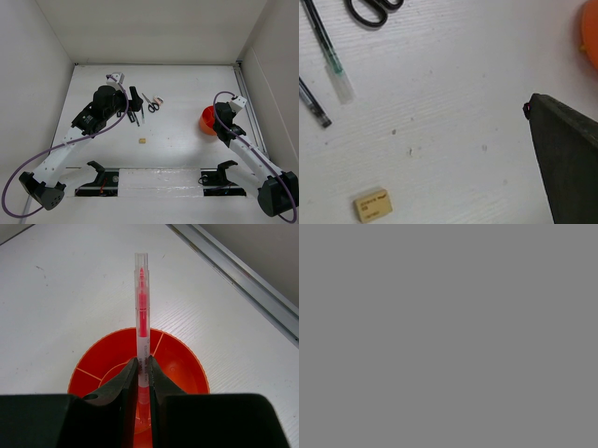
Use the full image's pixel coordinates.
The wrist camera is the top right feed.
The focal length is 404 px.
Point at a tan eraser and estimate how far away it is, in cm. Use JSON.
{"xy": [372, 205], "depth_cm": 38.8}
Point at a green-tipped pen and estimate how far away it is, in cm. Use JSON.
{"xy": [318, 25], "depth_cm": 41.1}
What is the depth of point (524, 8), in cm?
51.9
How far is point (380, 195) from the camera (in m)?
0.393
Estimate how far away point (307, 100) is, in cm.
39.0
